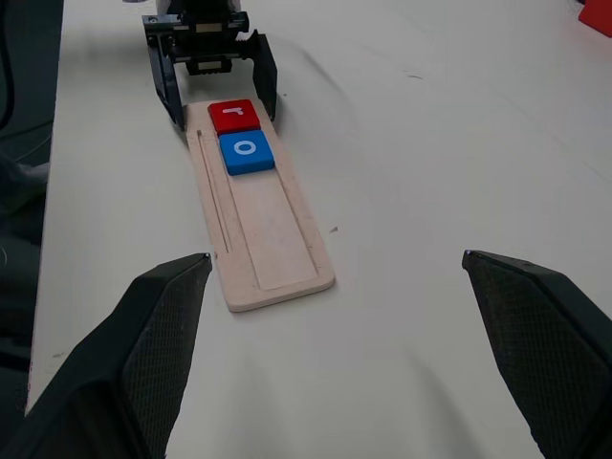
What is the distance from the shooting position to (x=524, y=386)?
76mm

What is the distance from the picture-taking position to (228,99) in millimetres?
306

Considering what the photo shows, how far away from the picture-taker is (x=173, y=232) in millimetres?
218

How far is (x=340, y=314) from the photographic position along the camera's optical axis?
195 millimetres

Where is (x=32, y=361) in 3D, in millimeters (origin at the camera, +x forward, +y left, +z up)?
(170, 122, -60)

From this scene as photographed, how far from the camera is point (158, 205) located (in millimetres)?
229

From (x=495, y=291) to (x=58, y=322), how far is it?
0.628ft

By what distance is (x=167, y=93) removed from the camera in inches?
10.55

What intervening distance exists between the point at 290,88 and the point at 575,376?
0.973ft

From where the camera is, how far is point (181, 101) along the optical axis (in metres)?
0.300

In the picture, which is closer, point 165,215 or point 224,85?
point 165,215

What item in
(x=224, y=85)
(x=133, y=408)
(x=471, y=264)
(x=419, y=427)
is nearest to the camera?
(x=133, y=408)

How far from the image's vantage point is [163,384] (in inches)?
2.71

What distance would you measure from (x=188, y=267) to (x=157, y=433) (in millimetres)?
35

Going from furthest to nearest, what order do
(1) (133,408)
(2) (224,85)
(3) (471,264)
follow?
(2) (224,85)
(3) (471,264)
(1) (133,408)

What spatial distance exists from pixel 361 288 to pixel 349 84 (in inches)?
7.99

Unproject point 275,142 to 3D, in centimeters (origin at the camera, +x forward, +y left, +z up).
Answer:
(27.2, 1.8, 6.3)

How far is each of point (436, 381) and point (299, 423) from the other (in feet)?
0.222

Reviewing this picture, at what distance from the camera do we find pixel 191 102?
30.0cm

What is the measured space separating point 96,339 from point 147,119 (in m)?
0.249

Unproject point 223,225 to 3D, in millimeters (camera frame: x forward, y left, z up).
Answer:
(225, 46, 3)

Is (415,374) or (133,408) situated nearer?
(133,408)

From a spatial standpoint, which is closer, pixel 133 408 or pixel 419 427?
pixel 133 408
